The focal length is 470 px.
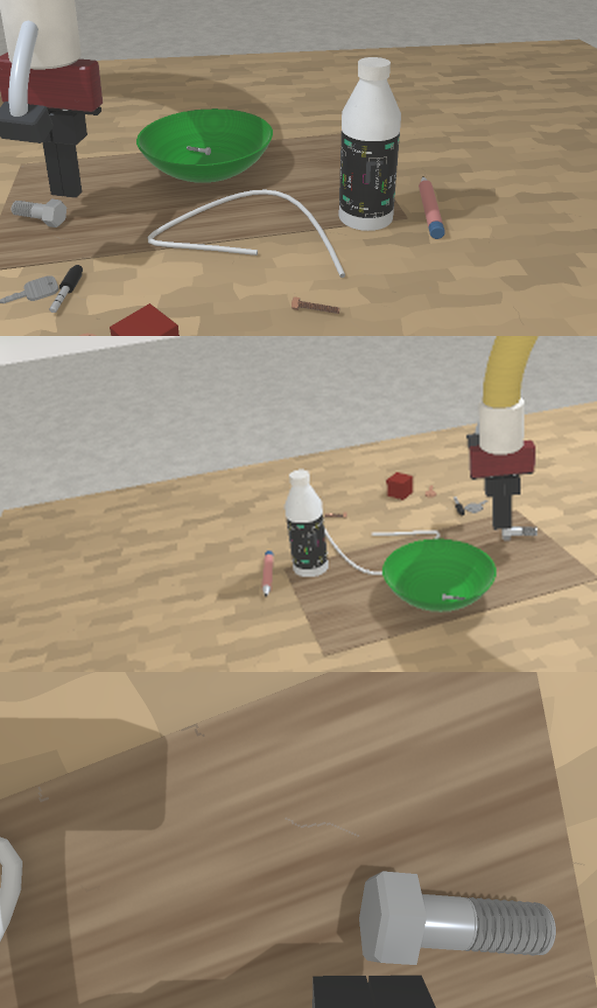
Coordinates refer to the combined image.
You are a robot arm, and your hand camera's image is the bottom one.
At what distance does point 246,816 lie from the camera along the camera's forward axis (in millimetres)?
137

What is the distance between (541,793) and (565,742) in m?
0.016

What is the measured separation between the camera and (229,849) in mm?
140

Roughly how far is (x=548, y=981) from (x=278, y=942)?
3.75 inches

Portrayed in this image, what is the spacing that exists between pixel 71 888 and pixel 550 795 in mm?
147

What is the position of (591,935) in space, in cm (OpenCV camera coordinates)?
(10.0, 3.3, 15.9)

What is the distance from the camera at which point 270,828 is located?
13.8 cm

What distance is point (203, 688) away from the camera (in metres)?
0.126

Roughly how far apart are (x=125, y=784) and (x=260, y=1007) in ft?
0.276

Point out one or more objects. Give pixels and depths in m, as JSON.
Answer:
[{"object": "bolt", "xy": [446, 921], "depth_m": 0.130}]

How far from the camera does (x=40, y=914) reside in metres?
0.142

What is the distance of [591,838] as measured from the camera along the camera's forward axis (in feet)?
0.484

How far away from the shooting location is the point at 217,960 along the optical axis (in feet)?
0.495

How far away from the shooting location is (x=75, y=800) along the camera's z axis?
5.21 inches

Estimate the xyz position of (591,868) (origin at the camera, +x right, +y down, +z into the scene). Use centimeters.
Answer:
(9.5, 0.9, 15.1)
